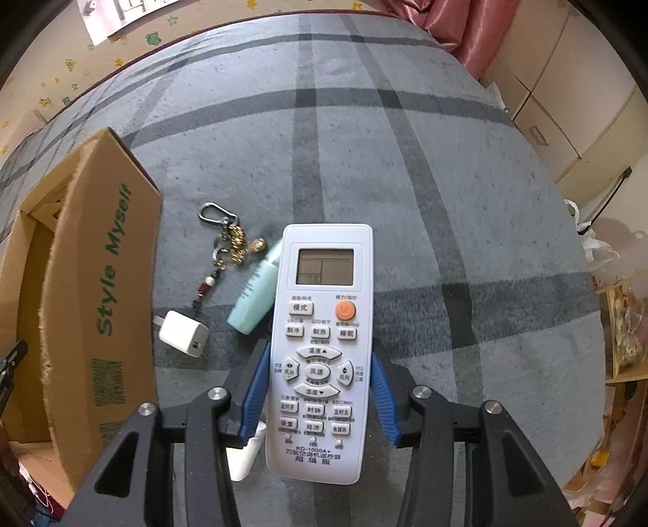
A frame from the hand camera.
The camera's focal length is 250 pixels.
Determine the additional camera distance of pixel (499, 229) over pixel (361, 457). (in m) No need to be exact.
Around 0.11 m.
Which is farther out, pixel (471, 156) or pixel (503, 327)?
Pixel (471, 156).
is pixel (469, 456) further away than 0.1 m from cam
No.
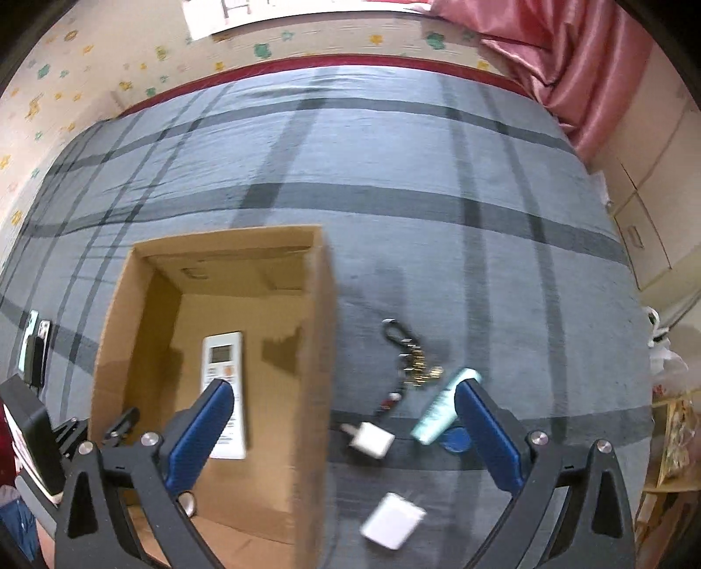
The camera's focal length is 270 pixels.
Which is farther out, pixel (301, 505) or pixel (278, 416)?
Pixel (278, 416).
is pixel (508, 326) further away than 0.2 m from cam
Yes.
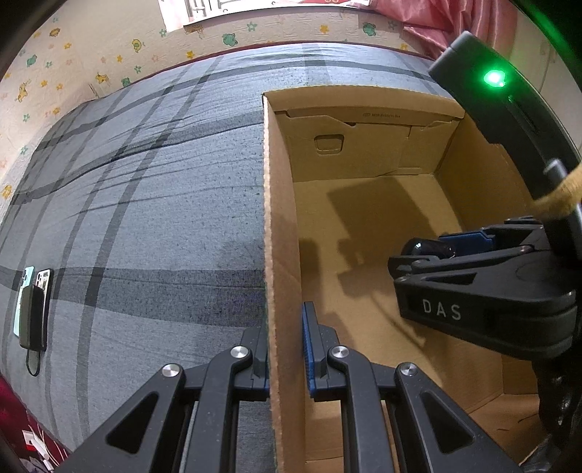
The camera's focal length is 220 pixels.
Which is farther out, pixel (315, 176) or pixel (178, 378)?
Pixel (315, 176).
is pixel (395, 81) further away than 0.9 m from cam
No.
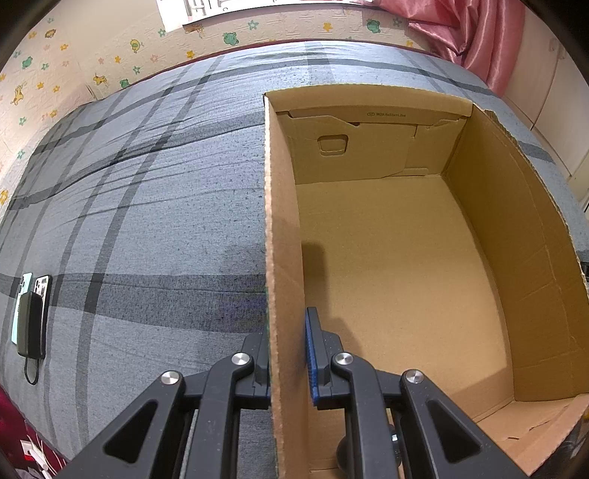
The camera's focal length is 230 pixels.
Which is farther out, pixel (240, 302) or pixel (279, 436)?
Pixel (240, 302).
is pixel (394, 84) further away than 0.2 m from cam
Yes.
